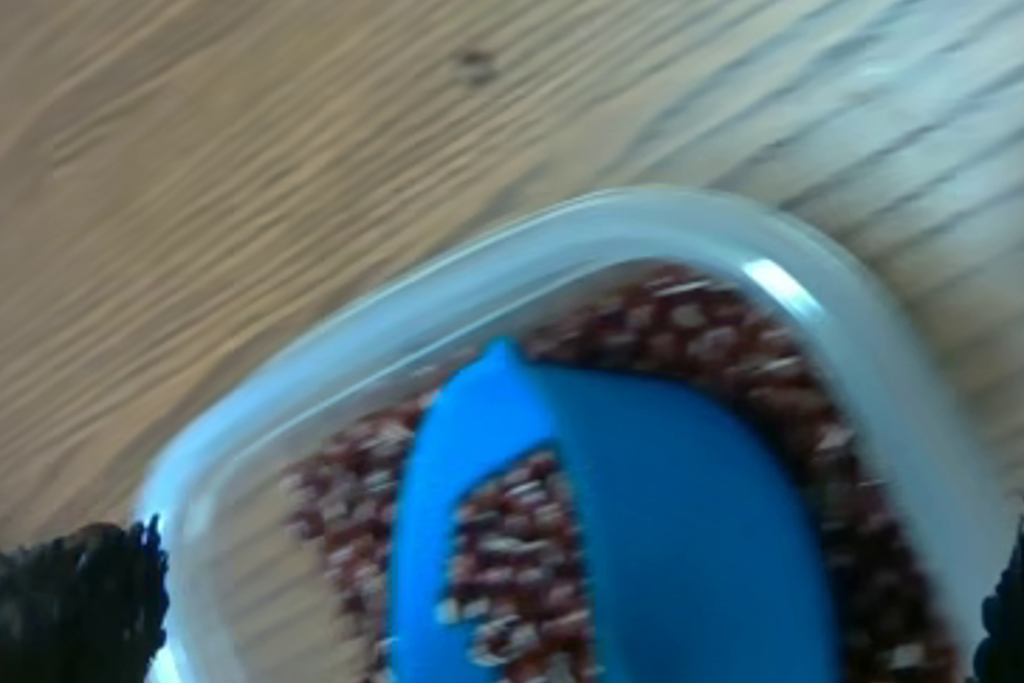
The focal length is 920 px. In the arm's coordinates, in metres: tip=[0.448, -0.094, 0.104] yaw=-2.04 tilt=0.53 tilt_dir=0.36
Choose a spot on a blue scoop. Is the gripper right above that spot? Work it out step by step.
Blue scoop: at (712, 602)
Spot straight below the gripper: (747, 413)
Error right in the picture ≈ 0.001 m
Error up in the picture ≈ -0.023 m
Picture right, in the arm's axes = (cos(yaw), sin(yaw)) = (cos(-2.04), sin(-2.04)) = (-0.452, -0.892)
Picture up, in the arm's axes = (-sin(yaw), cos(yaw)) = (0.892, -0.452)
Move = error right * picture right + error up * picture up = 0.001 * (-0.452, -0.892) + (-0.023) * (0.892, -0.452) = (-0.021, 0.010) m
New position = tip + move = (0.448, -0.094) + (-0.021, 0.010) = (0.427, -0.084) m
Length of the move = sqrt((-0.021)^2 + 0.010^2) = 0.023 m
Lined up (within 0.02 m)? 0.023 >= 0.02, so no
